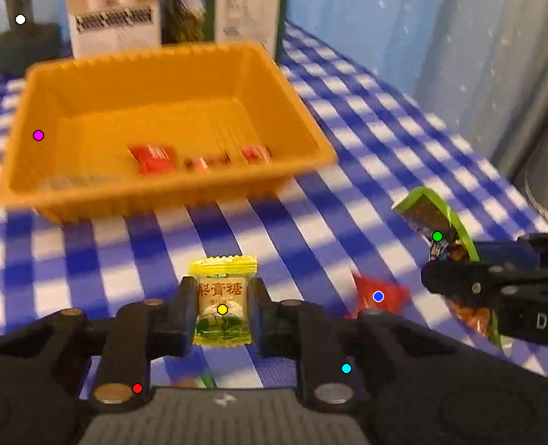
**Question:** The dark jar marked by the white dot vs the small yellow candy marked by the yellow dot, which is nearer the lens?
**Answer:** the small yellow candy

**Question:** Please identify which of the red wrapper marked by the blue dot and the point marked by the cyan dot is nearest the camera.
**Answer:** the point marked by the cyan dot

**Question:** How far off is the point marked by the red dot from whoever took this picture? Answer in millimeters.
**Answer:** approximately 61 mm

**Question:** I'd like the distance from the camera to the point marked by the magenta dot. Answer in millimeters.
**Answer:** approximately 296 mm

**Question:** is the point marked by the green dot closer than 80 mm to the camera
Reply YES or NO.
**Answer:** NO

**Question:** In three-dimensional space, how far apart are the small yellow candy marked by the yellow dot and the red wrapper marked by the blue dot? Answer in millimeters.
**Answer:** approximately 150 mm

